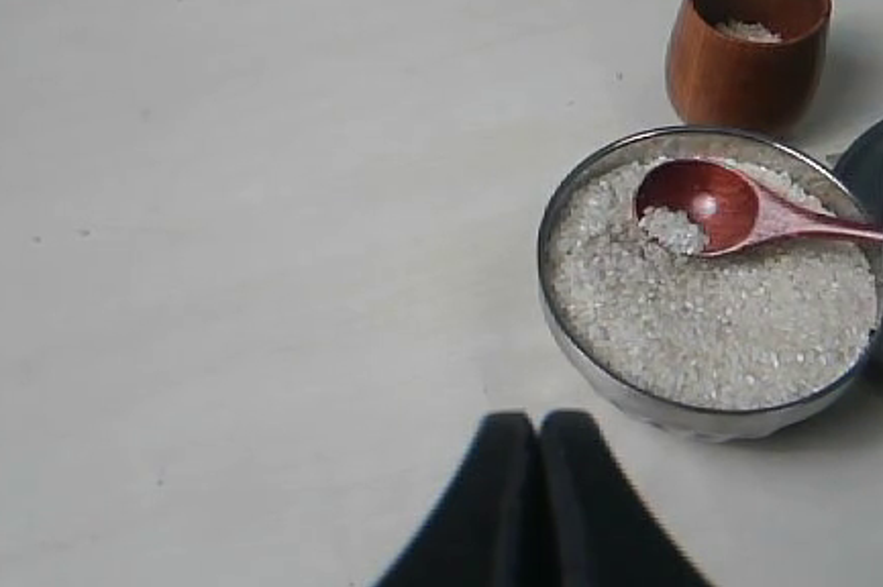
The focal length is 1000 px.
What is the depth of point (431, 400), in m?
0.431
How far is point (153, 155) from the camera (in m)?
0.513
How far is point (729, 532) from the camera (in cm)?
39.5
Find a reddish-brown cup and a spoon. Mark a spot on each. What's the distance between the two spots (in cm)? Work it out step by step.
Reddish-brown cup: pixel (729, 82), depth ~ 46.7 cm
Spoon: pixel (739, 215), depth ~ 42.6 cm
Gap in the image plane ~ 6.2 cm
Depth gap = 46.7 - 42.6 = 4.1 cm
Straight-line distance = sqrt(gap in the image plane**2 + depth gap**2) = sqrt(6.2**2 + 4.1**2) = 7.4 cm
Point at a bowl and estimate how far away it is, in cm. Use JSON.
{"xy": [665, 143], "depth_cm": 44.1}
